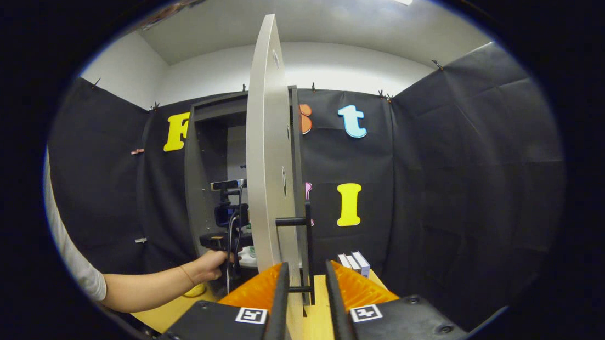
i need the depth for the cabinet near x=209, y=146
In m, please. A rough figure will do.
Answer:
0.68
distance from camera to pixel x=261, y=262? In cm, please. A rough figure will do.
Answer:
12
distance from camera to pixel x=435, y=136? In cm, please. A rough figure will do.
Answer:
76
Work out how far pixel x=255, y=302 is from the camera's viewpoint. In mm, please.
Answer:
72
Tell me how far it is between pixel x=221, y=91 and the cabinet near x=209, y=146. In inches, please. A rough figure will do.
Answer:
31
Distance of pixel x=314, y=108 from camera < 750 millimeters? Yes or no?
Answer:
no
